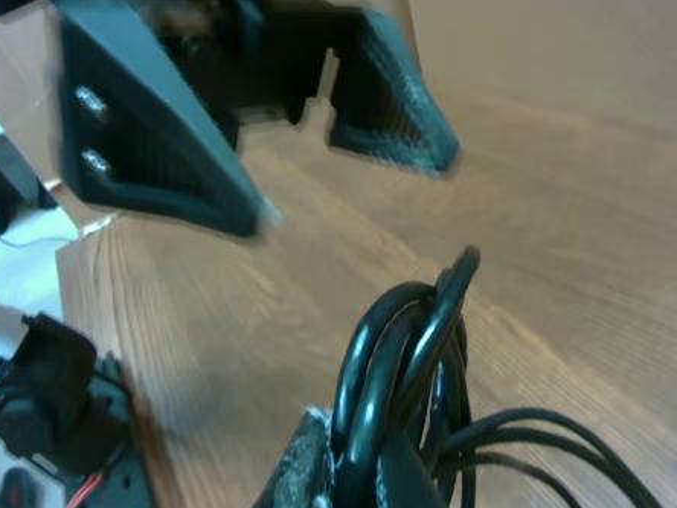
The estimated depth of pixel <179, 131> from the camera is 13.9 centimeters.
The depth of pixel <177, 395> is 54.6 centimeters.
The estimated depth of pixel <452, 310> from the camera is 11.2 centimeters.
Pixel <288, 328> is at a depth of 57.5 centimeters.
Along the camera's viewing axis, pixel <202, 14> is 18.7 centimeters out.
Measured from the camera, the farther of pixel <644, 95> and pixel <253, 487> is pixel <644, 95>.
